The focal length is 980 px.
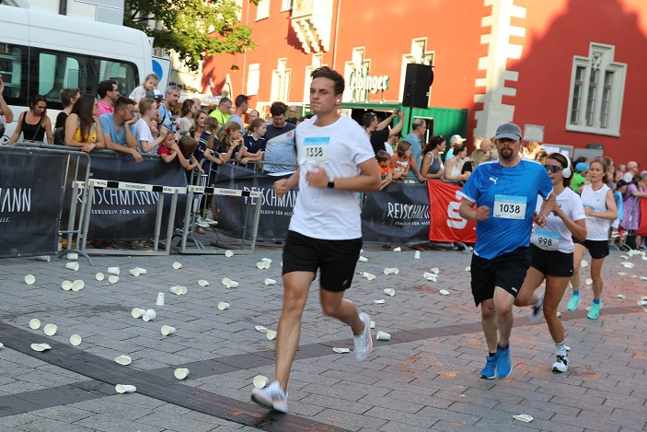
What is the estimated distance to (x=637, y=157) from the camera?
102 ft

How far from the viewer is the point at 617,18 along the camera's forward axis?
30.1m

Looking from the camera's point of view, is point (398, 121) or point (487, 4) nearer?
point (398, 121)

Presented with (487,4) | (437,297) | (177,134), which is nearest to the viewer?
(437,297)

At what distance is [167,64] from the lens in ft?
71.2

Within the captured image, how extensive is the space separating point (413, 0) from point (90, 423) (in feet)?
93.7

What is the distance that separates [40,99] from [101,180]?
5.74ft

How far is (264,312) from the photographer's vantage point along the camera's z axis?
9271 millimetres

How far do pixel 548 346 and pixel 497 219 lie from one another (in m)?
2.27

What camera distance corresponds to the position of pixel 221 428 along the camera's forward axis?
5446 mm

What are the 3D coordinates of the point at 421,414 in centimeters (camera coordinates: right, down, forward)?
(62, 126, 619)

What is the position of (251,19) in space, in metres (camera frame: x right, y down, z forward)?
(-3.49, -9.51, 48.30)

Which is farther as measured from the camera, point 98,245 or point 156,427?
point 98,245

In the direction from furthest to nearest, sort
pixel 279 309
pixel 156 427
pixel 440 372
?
pixel 279 309, pixel 440 372, pixel 156 427

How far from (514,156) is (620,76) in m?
24.6

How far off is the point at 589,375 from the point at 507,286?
133 cm

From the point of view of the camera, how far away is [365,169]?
19.9 ft

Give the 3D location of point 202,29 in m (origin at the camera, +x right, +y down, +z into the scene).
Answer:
(-4.45, -6.85, 36.68)

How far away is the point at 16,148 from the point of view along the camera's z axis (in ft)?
33.3

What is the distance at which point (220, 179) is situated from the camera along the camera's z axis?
1368cm

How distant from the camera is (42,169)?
1066 centimetres

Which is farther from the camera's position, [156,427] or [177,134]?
[177,134]

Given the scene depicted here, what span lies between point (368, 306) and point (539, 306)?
2.16 metres
